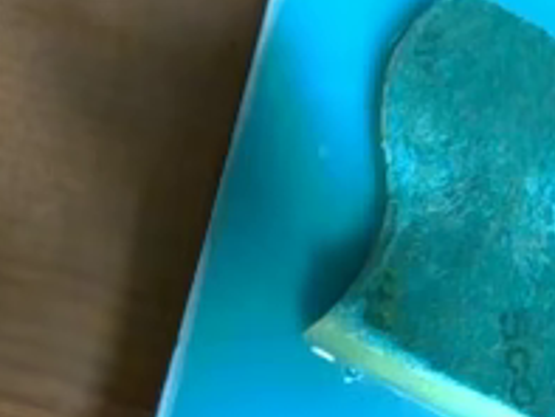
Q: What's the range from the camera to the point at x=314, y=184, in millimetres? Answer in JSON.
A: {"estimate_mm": 271}
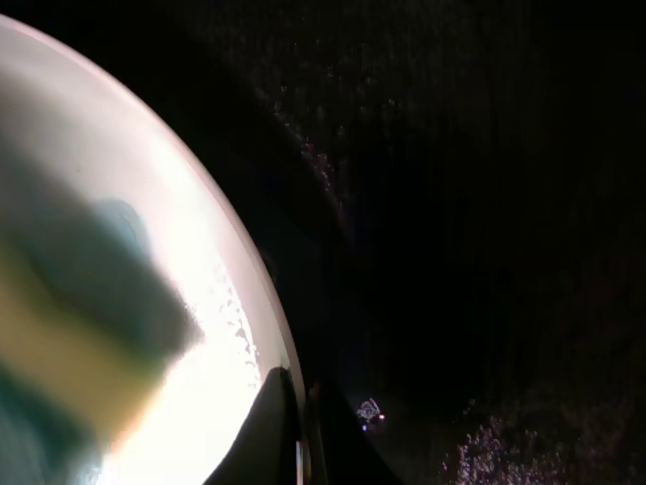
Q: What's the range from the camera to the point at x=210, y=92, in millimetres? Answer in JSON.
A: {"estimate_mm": 97}
